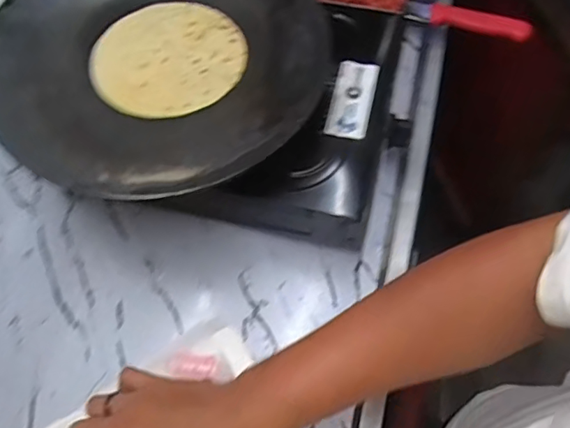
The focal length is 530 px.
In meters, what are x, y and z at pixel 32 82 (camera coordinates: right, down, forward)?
(-0.231, -0.120, 0.486)

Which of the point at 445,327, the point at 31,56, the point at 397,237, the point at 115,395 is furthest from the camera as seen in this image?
the point at 397,237

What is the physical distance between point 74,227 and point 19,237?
2.25 inches

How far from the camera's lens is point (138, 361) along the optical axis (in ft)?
1.70

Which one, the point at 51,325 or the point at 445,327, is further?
the point at 51,325

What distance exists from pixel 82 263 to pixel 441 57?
488mm

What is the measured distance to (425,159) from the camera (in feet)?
1.96

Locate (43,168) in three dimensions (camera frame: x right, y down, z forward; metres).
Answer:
(-0.203, -0.039, 0.451)

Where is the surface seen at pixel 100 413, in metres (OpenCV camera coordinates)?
(-0.140, 0.152, 0.420)

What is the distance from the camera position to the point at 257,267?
0.55 m

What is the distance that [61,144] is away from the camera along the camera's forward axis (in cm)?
46.1

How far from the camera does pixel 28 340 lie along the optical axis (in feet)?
1.75

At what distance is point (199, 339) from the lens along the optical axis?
521mm

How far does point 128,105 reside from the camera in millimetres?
489

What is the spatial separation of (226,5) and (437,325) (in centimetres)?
37.1

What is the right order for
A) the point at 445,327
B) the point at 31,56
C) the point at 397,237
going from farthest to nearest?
the point at 397,237, the point at 31,56, the point at 445,327

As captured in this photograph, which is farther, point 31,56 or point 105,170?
point 31,56

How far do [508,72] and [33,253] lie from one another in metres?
1.33

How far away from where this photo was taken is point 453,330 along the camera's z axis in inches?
14.40

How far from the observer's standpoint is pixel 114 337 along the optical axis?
0.53m

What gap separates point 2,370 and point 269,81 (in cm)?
37.4

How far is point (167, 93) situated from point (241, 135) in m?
0.09
